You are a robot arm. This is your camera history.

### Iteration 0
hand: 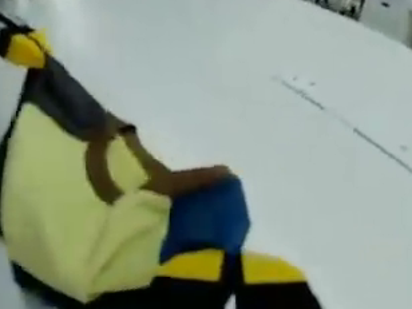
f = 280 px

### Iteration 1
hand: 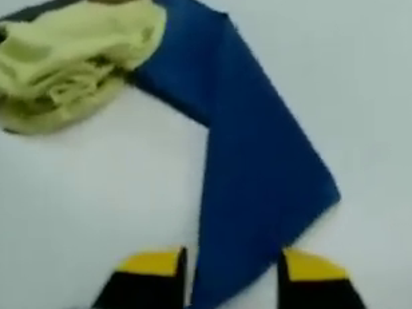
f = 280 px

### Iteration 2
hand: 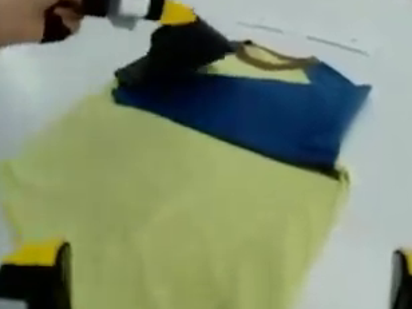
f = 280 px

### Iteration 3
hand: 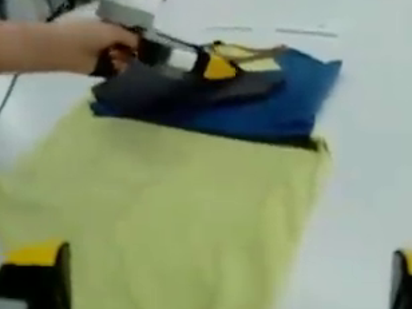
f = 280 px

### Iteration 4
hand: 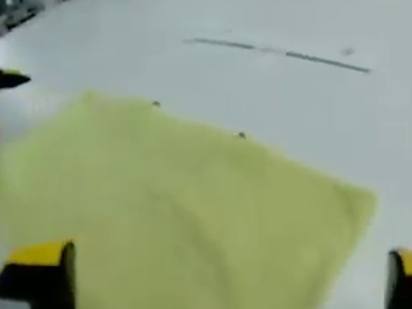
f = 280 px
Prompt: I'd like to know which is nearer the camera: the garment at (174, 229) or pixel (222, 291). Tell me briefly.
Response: Should be pixel (222, 291).

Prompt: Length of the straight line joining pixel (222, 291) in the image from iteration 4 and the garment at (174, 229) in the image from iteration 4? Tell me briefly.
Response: My estimate is 2.3 inches.

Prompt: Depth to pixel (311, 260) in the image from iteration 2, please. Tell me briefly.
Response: Close to 7.6 inches.

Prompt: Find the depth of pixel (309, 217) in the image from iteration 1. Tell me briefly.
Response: Pixel (309, 217) in the image from iteration 1 sits about 6.7 inches away.

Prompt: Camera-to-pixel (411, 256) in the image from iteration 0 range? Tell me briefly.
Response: Approximately 9.1 inches.

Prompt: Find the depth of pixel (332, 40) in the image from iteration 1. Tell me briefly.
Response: I'd say 11.4 inches.

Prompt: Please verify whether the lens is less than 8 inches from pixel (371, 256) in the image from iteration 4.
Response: Yes.

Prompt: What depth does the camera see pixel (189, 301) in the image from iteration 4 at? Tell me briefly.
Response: 6.3 inches, roughly.

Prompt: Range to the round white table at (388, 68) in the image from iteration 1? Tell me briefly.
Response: It's 10.2 inches away.

